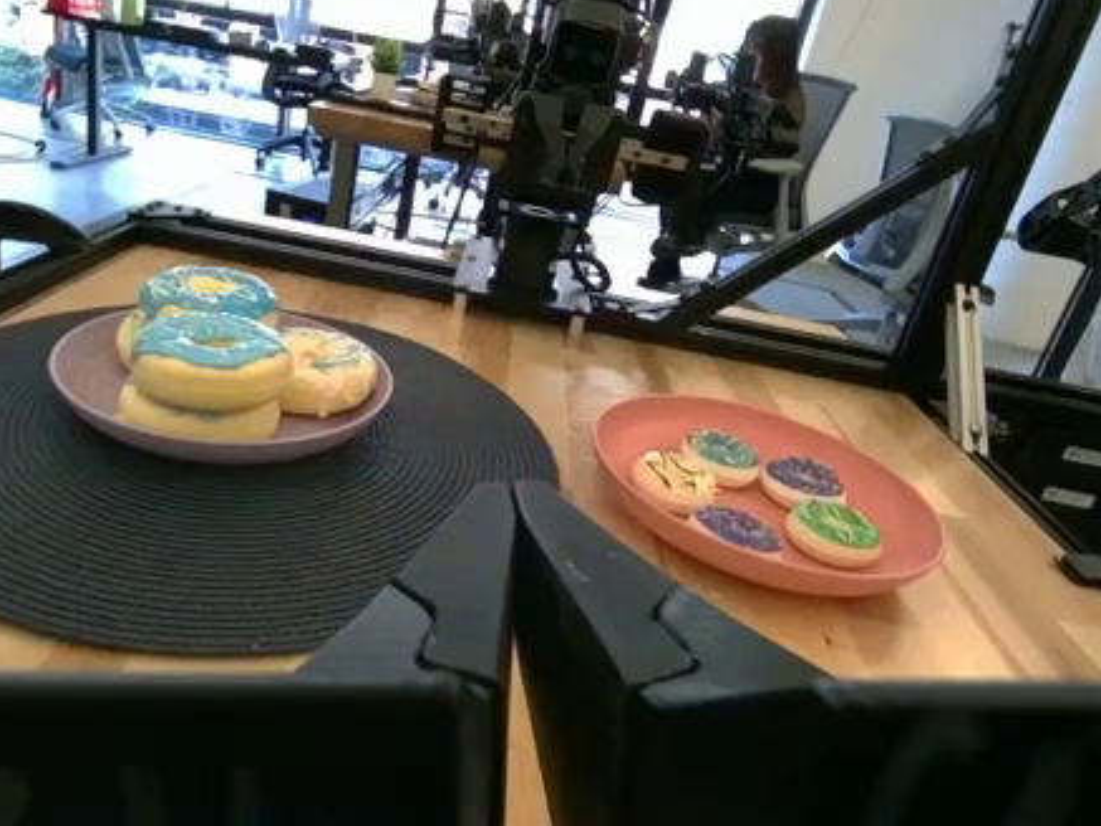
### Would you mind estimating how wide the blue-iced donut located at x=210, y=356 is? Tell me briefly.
Around 8.0 cm across.

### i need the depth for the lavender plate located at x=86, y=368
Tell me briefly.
46.2 cm from the camera.

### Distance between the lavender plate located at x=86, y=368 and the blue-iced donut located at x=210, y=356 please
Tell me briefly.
Around 9.6 cm.

